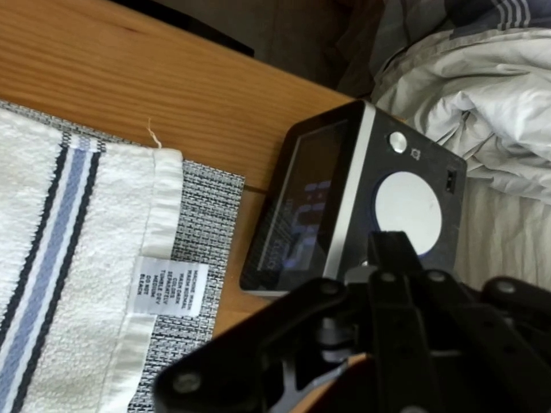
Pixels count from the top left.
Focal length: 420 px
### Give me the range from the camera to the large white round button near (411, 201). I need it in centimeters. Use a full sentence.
Along the camera's viewing axis, the large white round button near (411, 201) is 19.0 cm out.

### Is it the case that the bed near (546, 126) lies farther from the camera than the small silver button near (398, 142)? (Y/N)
Y

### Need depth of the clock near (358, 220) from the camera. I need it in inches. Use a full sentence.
The z-distance from the camera to the clock near (358, 220) is 7.1 in.

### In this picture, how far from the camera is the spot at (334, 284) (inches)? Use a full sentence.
Relative to the camera, the spot at (334, 284) sits at a depth of 4.8 in.

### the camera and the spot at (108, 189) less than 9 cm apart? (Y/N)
N

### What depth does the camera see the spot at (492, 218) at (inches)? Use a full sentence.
From the lens, the spot at (492, 218) is about 19.3 in away.

